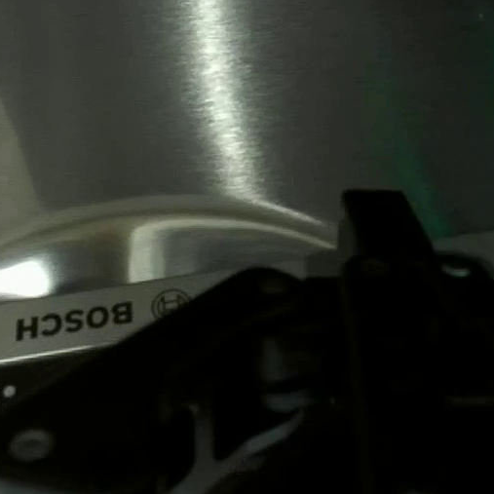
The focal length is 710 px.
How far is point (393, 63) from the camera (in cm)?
31.6
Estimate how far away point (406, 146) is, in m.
0.28
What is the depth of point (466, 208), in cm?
25.0
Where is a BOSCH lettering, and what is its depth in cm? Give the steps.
Position in the image: (43, 325)
Endpoints: (16, 329), (132, 312)
Span in pixels = √((132 − 16)² + (329 − 312)²) = 117 px
Actual span ≈ 3.4 cm
Depth = focal length × actual span ÷ span in pixels = 710 × 3.4 ÷ 117 = 20.6 cm
